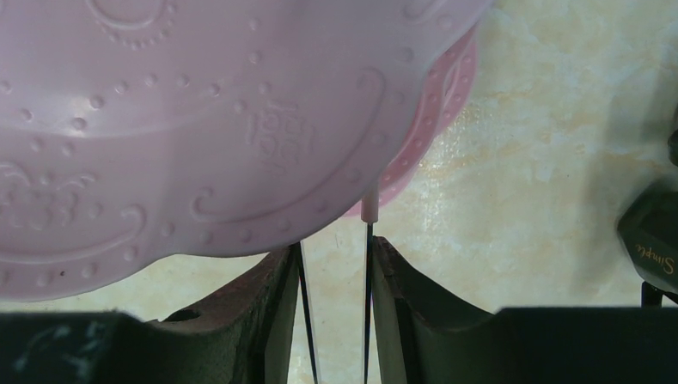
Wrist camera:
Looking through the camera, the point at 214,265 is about 12.0 inches away.
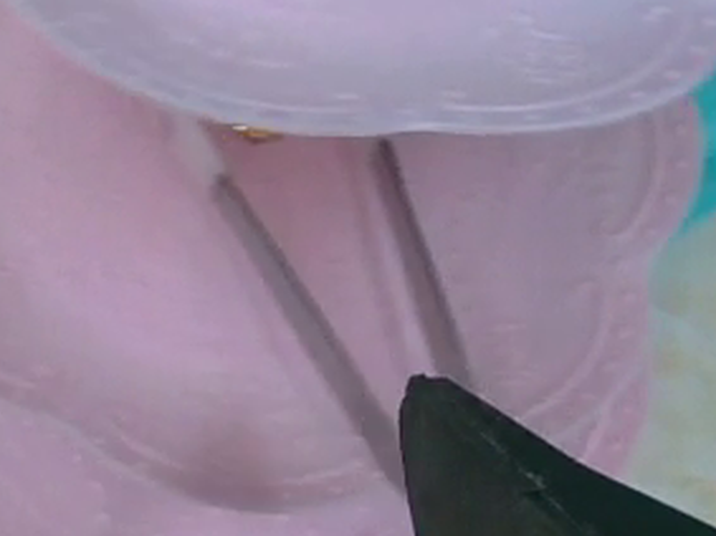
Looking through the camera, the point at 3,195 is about 9.5 inches away.
